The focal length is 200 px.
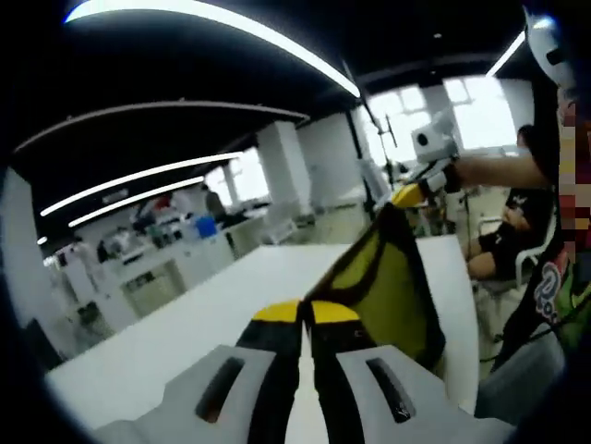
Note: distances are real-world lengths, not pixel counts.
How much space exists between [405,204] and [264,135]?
191.39 inches

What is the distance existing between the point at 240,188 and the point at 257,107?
3088 millimetres

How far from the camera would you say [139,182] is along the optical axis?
4243mm

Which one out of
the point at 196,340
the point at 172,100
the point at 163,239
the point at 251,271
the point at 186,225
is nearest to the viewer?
the point at 196,340

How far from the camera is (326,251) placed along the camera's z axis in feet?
3.174

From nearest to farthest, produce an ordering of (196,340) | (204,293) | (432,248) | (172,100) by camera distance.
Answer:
(196,340), (432,248), (204,293), (172,100)

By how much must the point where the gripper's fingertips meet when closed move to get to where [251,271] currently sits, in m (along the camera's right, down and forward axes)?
(-0.266, 0.227, 0.844)

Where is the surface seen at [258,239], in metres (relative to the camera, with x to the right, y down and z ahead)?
(-0.647, 0.304, 2.750)

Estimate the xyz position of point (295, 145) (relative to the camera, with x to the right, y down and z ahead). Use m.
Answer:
(-0.206, -1.779, 4.642)

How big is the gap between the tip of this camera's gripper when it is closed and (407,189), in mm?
225

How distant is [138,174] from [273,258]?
4789 mm

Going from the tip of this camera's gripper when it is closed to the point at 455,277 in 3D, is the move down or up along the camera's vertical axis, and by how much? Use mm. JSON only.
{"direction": "down", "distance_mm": 129}

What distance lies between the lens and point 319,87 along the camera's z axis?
3.580 m

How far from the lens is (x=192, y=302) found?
74.6 cm

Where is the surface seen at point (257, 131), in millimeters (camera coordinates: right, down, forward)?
(-1184, -2198, 4608)

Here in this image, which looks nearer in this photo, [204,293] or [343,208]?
[204,293]

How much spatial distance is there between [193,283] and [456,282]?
2.421 m

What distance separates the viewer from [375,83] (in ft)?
11.948

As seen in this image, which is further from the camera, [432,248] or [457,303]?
[432,248]

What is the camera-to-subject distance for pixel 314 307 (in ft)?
0.332

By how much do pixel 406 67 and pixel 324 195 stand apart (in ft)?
12.200

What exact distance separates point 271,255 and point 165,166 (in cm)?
480.4

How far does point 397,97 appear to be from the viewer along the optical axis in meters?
3.578

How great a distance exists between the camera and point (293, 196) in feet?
15.028

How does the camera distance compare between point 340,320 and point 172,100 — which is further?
point 172,100

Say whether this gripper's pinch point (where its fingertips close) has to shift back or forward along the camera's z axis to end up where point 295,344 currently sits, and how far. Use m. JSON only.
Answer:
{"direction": "back", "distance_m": 0.056}

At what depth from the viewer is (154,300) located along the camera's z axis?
2531 millimetres
